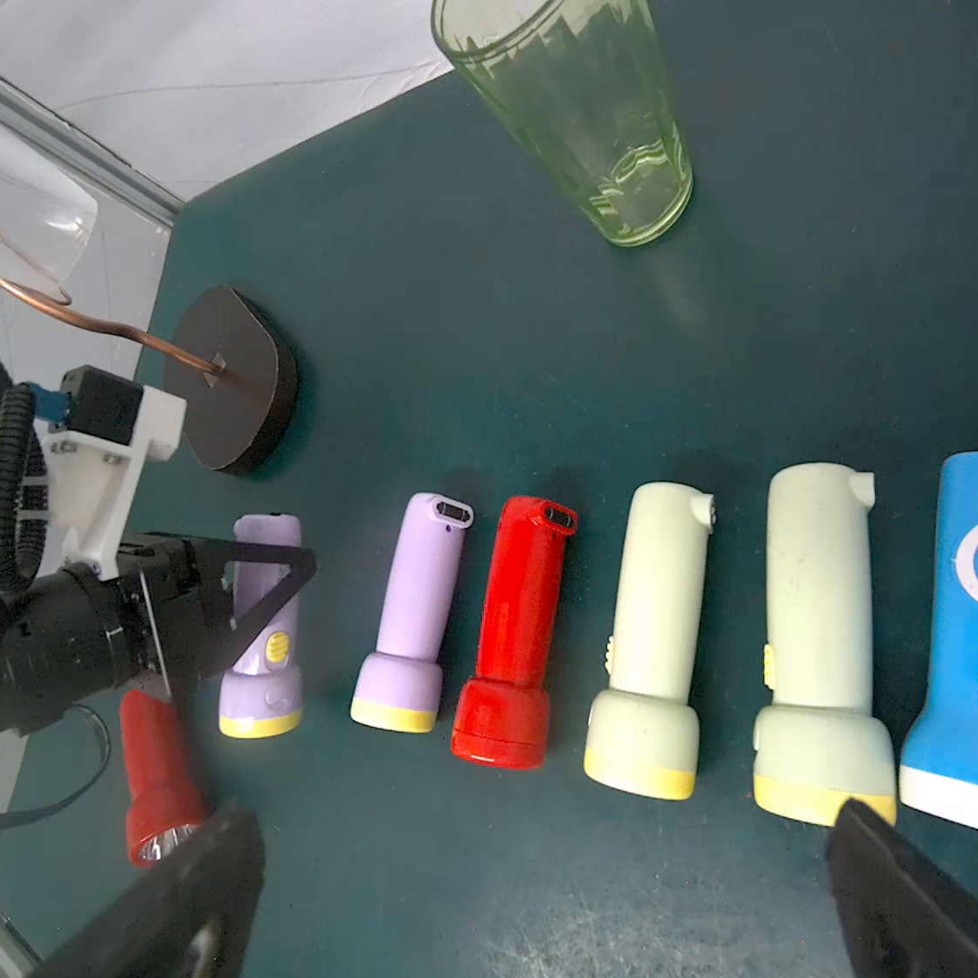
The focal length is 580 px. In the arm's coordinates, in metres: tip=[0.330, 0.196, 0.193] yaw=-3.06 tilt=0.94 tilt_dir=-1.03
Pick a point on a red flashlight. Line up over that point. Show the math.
Red flashlight: at (500, 730)
Going straight down, the gripper lands at: (745, 784)
Offset right in the picture ≈ -0.107 m
Offset up in the picture ≈ 0.018 m
Picture right, in the arm's axes = (cos(yaw), sin(yaw)) = (cos(-3.06), sin(-3.06)) = (-0.997, -0.082)
Picture up, in the arm's axes = (-sin(yaw), cos(yaw)) = (0.082, -0.997)
Move = offset right × picture right + offset up × picture up = -0.107 × (-0.997, -0.082) + 0.018 × (0.082, -0.997) = (0.108, -0.009) m
New position = tip + move = (0.330, 0.196) + (0.108, -0.009) = (0.438, 0.187) m
Length of the move = √(0.108² + (-0.009)²) = 0.108 m
Already lined up (within 0.02 m)? 0.108 ≥ 0.02, so no
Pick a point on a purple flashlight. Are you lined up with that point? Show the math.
Purple flashlight: at (396, 694)
Going straight down, the gripper lands at: (745, 784)
Offset right in the picture ≈ -0.176 m
Offset up in the picture ≈ 0.034 m
Picture right, in the arm's axes = (cos(yaw), sin(yaw)) = (cos(-3.06), sin(-3.06)) = (-0.997, -0.082)
Picture up, in the arm's axes = (-sin(yaw), cos(yaw)) = (0.082, -0.997)
Move = offset right × picture right + offset up × picture up = -0.176 × (-0.997, -0.082) + 0.034 × (0.082, -0.997) = (0.178, -0.019) m
New position = tip + move = (0.330, 0.196) + (0.178, -0.019) = (0.508, 0.177) m
Length of the move = √(0.178² + (-0.019)²) = 0.179 m
Lined up (within 0.02 m)? 0.179 ≥ 0.02, so no
